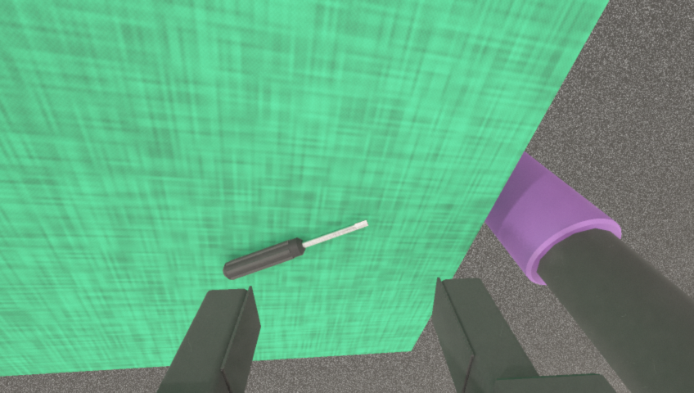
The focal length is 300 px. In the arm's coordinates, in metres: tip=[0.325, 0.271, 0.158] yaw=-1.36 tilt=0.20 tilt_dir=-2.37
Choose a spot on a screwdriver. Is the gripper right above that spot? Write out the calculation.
Screwdriver: at (280, 253)
Going straight down, the gripper lands at: (319, 142)
Offset right in the picture ≈ -0.037 m
Offset up in the picture ≈ -0.084 m
Picture right, in the arm's axes = (cos(yaw), sin(yaw)) = (cos(-1.36), sin(-1.36)) = (0.209, -0.978)
Picture up, in the arm's axes = (-sin(yaw), cos(yaw)) = (0.978, 0.209)
Move = offset right × picture right + offset up × picture up = -0.037 × (0.209, -0.978) + (-0.084) × (0.978, 0.209) = (-0.090, 0.019) m
New position = tip + move = (0.325, 0.271) + (-0.090, 0.019) = (0.235, 0.290) m
Distance to move = √((-0.090)² + 0.019²) = 0.092 m
Lined up (within 0.02 m)? 0.092 ≥ 0.02, so no
